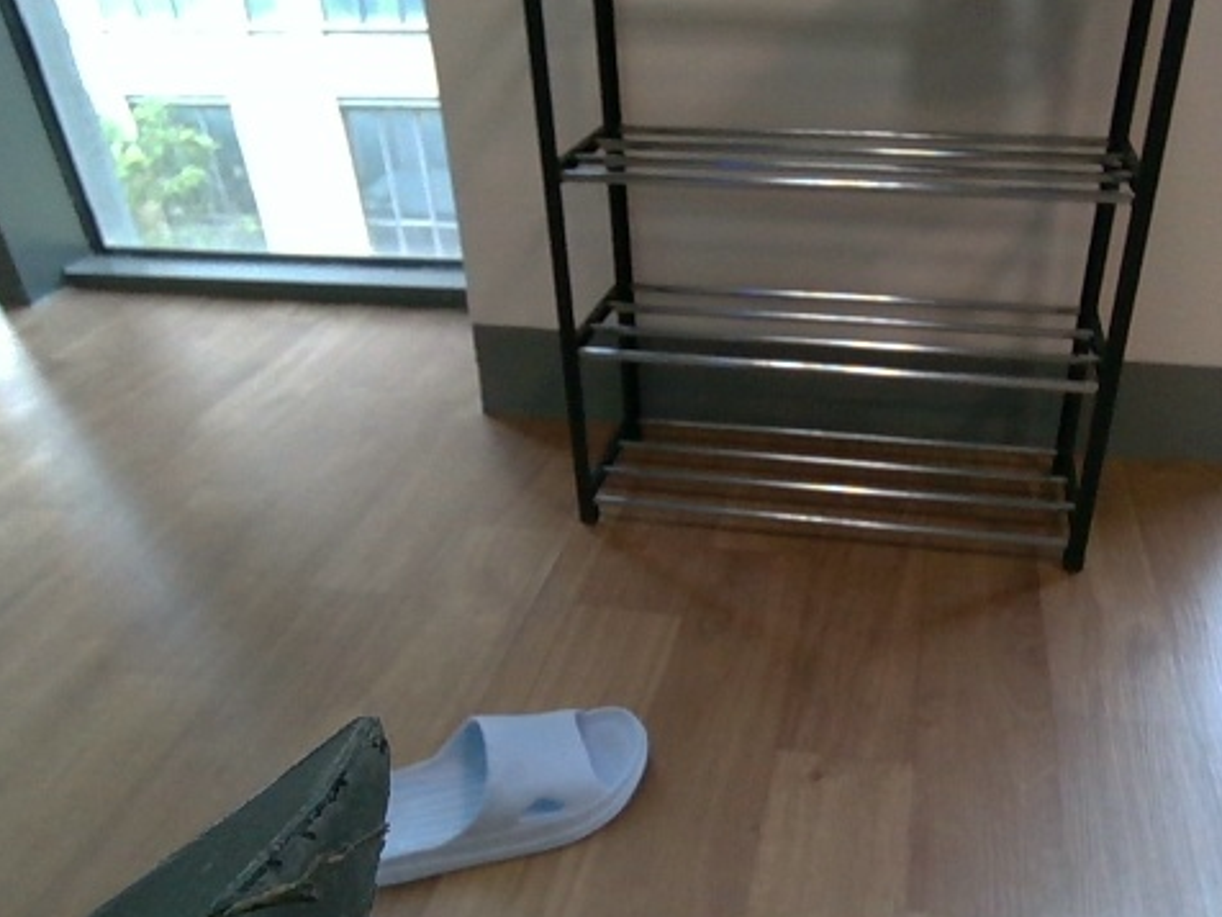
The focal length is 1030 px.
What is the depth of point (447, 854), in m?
0.70
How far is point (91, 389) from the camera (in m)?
1.36
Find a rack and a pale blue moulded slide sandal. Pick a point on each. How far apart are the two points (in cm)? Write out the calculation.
Rack: at (961, 491), depth: about 113.4 cm
Pale blue moulded slide sandal: at (514, 787), depth: about 73.2 cm
Difference in the image plane: about 46.7 cm
Depth difference = 113.4 - 73.2 = 40.2 cm
Straight-line distance = sqrt(difference in the image plane^2 + depth difference^2) = sqrt(46.7^2 + 40.2^2) = 61.6 cm
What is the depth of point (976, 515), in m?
1.09
